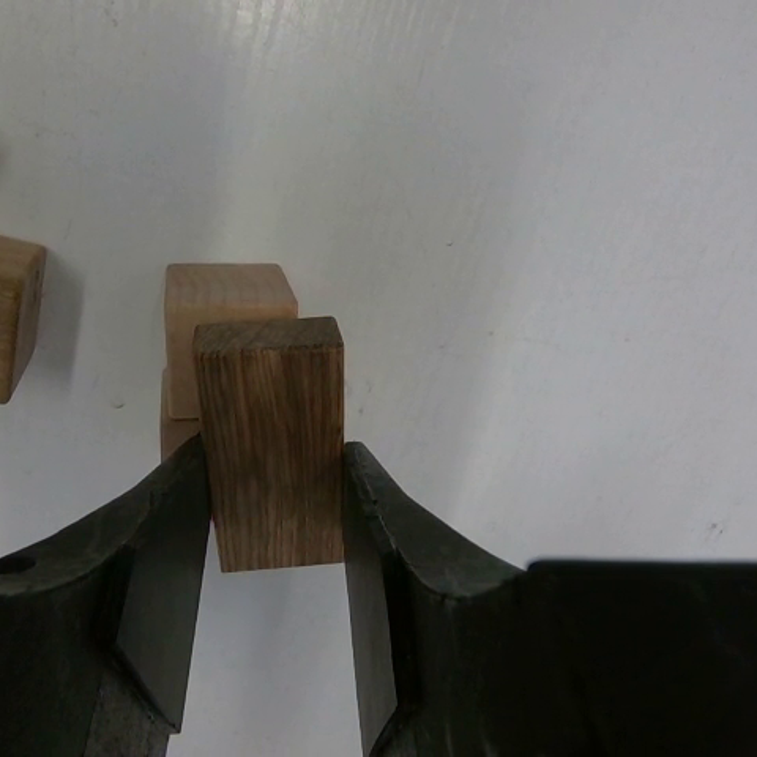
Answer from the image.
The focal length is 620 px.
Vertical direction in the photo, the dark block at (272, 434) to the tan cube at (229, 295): up.
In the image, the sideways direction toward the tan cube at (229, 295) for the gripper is left.
